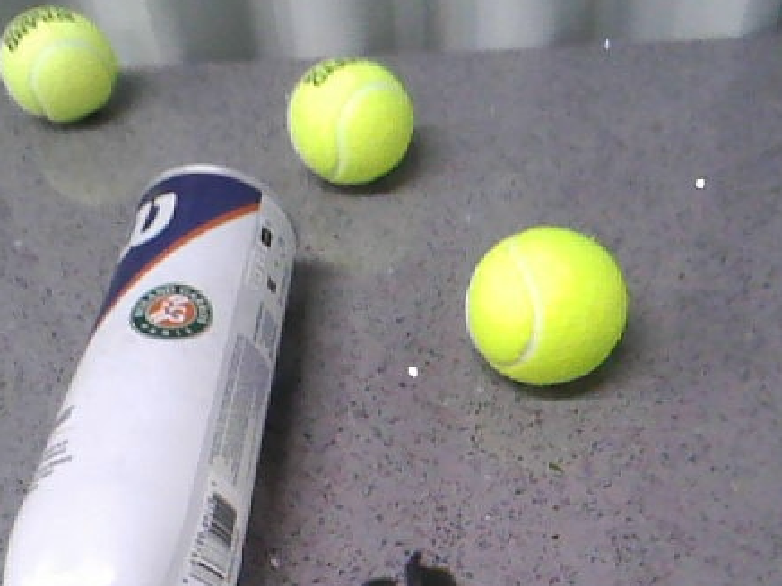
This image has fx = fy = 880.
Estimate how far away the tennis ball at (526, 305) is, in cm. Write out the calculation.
True span ≈ 6.5 cm
Endpoints: (467, 305), (626, 305)
Span in pixels = 626 - 467 = 159 px
Distance from the camera = focal length × true span / span in pixels = 880 × 6.5 / 159 = 36.0 cm
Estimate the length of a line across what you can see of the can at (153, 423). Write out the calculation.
True span ≈ 7.1 cm
Endpoints: (66, 394), (257, 458)
Span in pixels = √((257 - 66)² + (458 - 394)²) = 201 px
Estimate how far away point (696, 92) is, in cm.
55.4
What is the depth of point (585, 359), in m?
0.36
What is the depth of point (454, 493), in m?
0.35
